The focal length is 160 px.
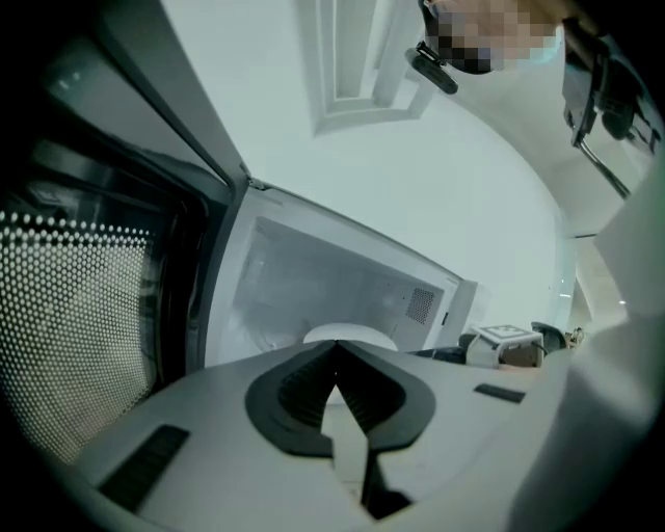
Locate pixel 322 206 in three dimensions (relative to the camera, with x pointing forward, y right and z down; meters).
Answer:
(0.145, -0.011, -0.057)

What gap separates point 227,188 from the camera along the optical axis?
0.086m

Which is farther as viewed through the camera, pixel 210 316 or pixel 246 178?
pixel 210 316

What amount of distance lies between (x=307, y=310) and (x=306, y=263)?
0.438ft

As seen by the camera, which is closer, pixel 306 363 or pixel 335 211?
pixel 306 363

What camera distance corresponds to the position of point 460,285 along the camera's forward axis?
0.740ft

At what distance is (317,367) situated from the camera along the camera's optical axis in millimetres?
81

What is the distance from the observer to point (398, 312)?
29.1 centimetres

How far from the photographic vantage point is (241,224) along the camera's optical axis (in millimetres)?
129

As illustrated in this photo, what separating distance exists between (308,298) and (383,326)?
22.2cm

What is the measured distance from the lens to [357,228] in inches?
6.33

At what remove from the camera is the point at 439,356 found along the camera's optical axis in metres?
0.141

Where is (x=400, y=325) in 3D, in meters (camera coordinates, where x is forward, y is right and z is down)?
(0.274, 0.127, 0.116)

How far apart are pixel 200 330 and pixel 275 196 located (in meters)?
0.138

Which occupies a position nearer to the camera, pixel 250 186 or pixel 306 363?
pixel 306 363

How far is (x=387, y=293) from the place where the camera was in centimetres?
34.0

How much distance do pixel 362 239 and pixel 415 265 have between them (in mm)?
84

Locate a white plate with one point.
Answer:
(348, 334)
